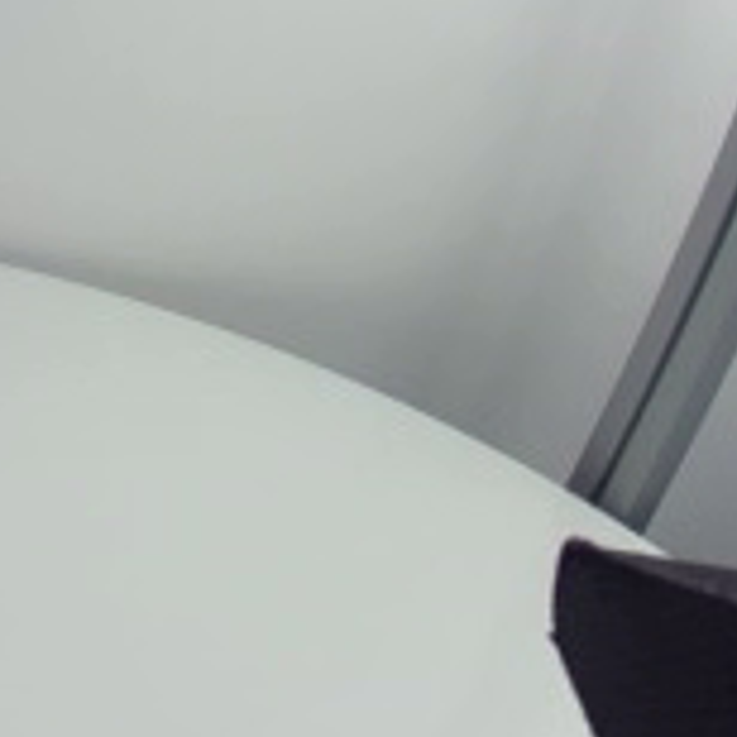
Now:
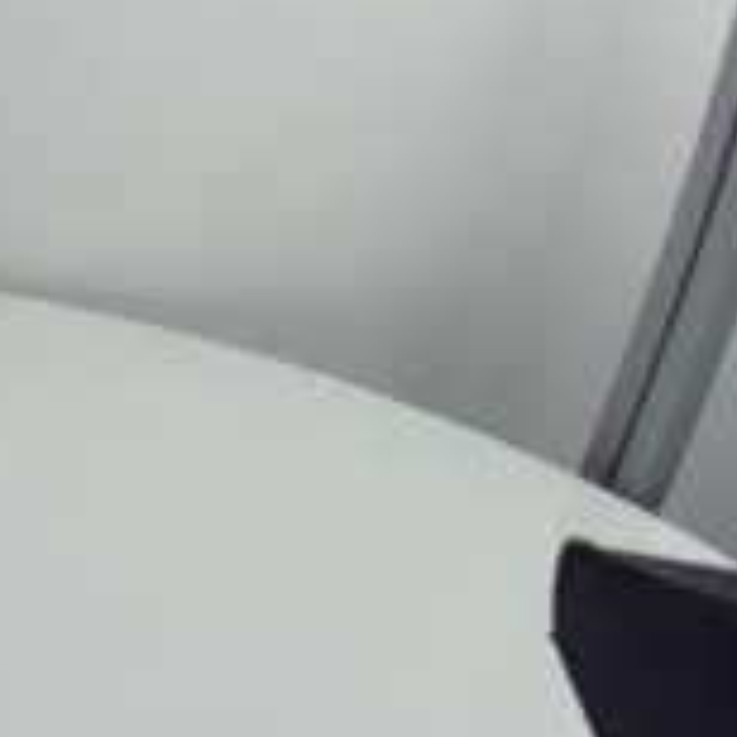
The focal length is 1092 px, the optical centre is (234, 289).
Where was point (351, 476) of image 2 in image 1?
[341, 479]
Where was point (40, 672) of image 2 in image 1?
[18, 685]
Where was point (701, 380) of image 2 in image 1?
[699, 403]
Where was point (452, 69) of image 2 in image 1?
[472, 63]
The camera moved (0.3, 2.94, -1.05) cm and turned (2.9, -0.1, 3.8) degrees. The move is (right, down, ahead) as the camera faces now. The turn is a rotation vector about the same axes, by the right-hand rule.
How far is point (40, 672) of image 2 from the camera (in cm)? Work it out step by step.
Same point in image 1: (18, 685)
Lens distortion: too large to triangulate
Estimated depth ≈ 38.4 cm
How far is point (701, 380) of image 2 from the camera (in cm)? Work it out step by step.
Same point in image 1: (699, 403)
Lens distortion: too large to triangulate
Estimated depth ≈ 70.5 cm
